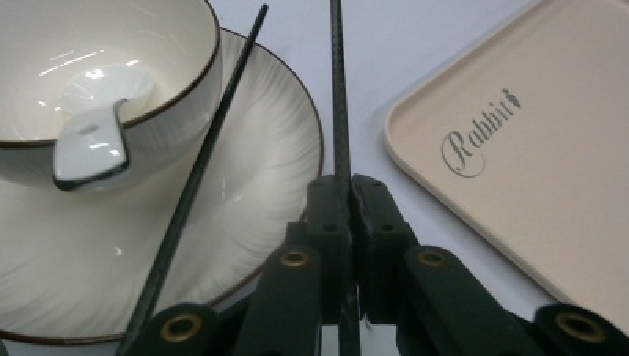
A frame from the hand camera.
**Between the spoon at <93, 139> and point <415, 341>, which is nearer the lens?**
point <415, 341>

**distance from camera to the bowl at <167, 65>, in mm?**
175 millimetres

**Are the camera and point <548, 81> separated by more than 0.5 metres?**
no

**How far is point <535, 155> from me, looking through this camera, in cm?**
23.1 centimetres

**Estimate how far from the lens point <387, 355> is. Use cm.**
15.2 centimetres

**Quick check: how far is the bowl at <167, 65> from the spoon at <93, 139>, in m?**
0.097 metres

